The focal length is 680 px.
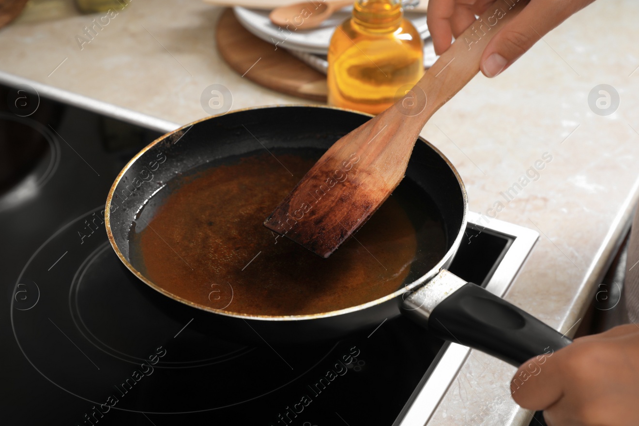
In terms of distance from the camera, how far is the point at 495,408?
51 centimetres

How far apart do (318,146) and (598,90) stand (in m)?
0.42

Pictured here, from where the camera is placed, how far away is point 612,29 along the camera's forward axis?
3.32 feet

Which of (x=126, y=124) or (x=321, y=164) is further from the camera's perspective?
(x=126, y=124)

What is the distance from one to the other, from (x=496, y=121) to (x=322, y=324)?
1.59 ft

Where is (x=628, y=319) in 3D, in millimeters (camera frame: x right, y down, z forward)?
(306, 106, 675)

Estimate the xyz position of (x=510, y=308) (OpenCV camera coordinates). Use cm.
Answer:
(13, 6, 45)

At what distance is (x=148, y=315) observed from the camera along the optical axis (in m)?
0.59

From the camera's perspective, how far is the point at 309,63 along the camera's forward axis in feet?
2.93

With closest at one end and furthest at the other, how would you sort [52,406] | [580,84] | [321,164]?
[52,406]
[321,164]
[580,84]

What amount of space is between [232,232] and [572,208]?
0.36 m

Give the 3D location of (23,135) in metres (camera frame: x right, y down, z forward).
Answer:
(-0.35, -0.09, 0.80)

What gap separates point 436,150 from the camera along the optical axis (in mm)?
625

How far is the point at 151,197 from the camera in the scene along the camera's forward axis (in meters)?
0.65

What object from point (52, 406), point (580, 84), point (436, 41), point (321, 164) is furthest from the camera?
point (580, 84)

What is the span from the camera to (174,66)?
0.93 metres

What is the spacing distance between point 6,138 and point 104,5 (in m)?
0.33

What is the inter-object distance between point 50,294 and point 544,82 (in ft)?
2.20

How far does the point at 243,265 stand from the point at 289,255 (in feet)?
0.13

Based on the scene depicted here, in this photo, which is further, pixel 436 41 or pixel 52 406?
pixel 436 41

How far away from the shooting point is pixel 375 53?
759 millimetres

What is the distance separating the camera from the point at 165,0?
1073 millimetres

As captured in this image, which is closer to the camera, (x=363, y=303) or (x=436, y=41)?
(x=363, y=303)
